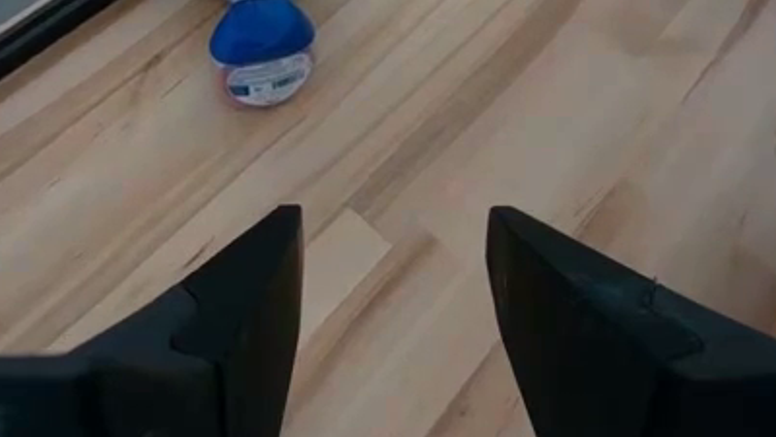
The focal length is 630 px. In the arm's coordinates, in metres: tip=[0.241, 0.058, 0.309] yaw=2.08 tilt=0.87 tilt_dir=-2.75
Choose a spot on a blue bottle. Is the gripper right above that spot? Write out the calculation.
Blue bottle: at (264, 30)
Spot straight below the gripper: (294, 415)
Gap right in the image ~ -0.034 m
Gap up in the image ~ 0.217 m
Image right, in the arm's axes = (cos(yaw), sin(yaw)) = (cos(2.08), sin(2.08)) = (-0.487, 0.873)
Image up, in the arm's axes = (-sin(yaw), cos(yaw)) = (-0.873, -0.487)
Move = gap right * image right + gap up * image up = -0.034 * (-0.487, 0.873) + 0.217 * (-0.873, -0.487) = (-0.173, -0.135) m
Target = tip + move = (0.241, 0.058) + (-0.173, -0.135) = (0.068, -0.077) m
Length of the move = sqrt((-0.173)**2 + (-0.135)**2) = 0.219 m
Lined up (within 0.02 m)? 0.219 >= 0.02, so no
